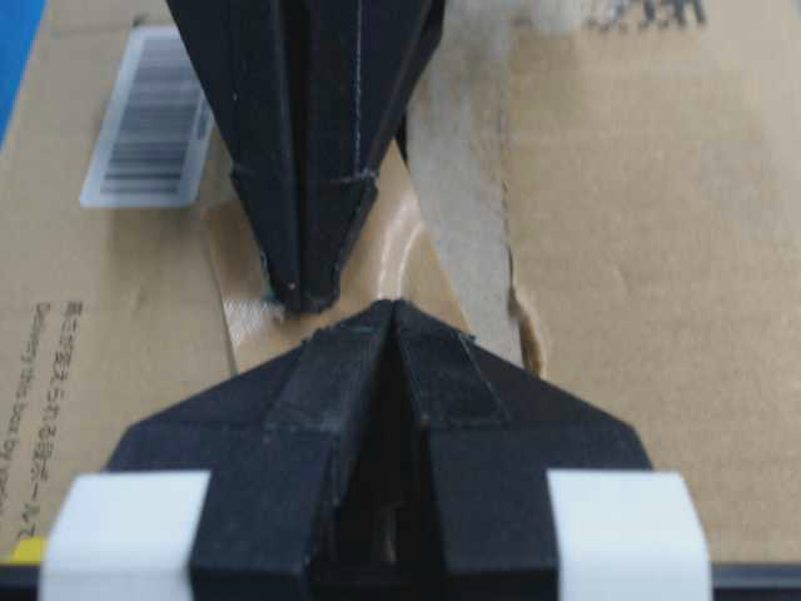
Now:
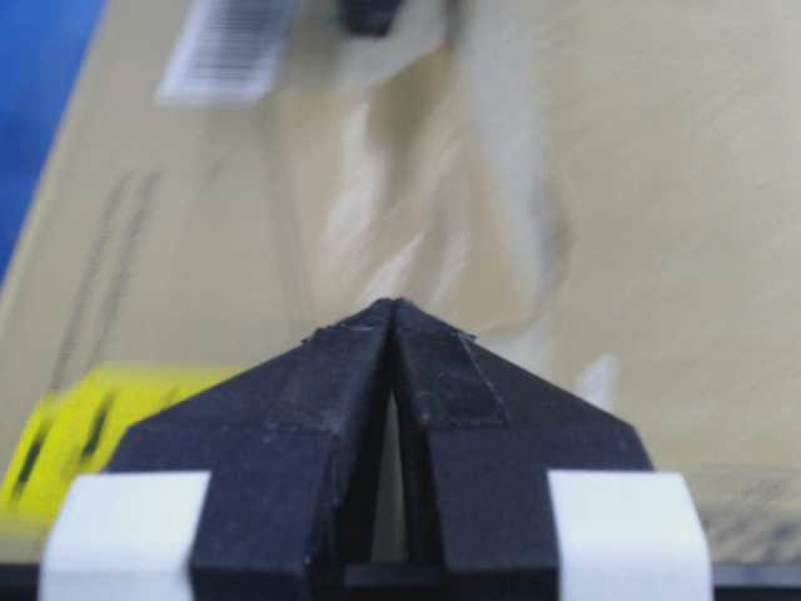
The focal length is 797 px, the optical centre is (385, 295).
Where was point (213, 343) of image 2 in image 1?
hidden
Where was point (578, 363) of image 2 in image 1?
hidden
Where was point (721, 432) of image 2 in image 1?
[780, 535]
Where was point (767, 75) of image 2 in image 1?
out of view
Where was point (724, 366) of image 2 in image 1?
[778, 447]
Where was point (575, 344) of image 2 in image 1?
hidden
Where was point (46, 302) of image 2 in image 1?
out of view
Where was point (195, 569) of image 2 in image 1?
on the gripper
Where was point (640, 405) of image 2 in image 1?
hidden
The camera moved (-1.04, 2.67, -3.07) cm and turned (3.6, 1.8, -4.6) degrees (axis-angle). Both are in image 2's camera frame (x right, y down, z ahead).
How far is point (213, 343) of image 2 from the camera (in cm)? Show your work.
In image 1: hidden, so can't triangulate
Depth by eye ≈ 18.1 cm
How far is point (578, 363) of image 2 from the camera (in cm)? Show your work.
In image 1: hidden, so can't triangulate
Depth by eye ≈ 17.5 cm
